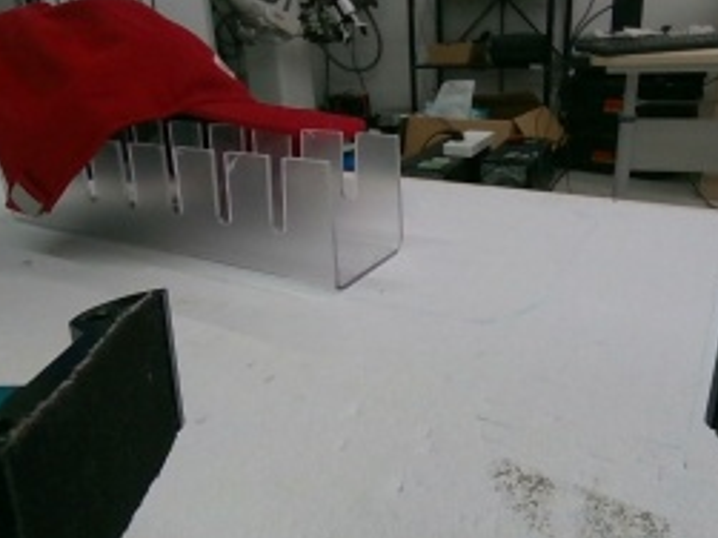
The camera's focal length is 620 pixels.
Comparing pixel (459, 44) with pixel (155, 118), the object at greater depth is pixel (459, 44).
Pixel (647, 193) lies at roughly 2.47m from the camera.
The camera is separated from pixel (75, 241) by 0.41m.
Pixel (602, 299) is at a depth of 0.29m.
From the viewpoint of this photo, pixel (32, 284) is 0.35m away.
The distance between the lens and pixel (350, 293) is 0.31m.
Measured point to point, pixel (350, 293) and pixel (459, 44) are 3.08m apart.
